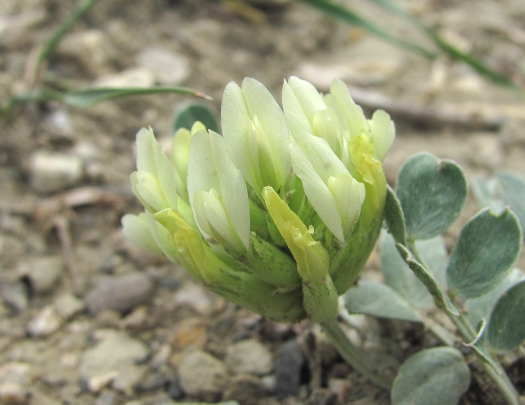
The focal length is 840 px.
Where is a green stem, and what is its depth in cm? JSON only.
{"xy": [355, 354], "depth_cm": 13.6}
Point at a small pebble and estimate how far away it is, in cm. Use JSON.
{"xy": [113, 362], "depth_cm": 16.1}
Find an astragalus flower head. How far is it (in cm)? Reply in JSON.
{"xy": [269, 199], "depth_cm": 11.4}
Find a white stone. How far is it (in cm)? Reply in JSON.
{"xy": [127, 78], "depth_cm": 22.1}
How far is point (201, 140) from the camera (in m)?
0.118
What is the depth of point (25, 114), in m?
0.211
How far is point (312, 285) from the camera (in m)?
0.120
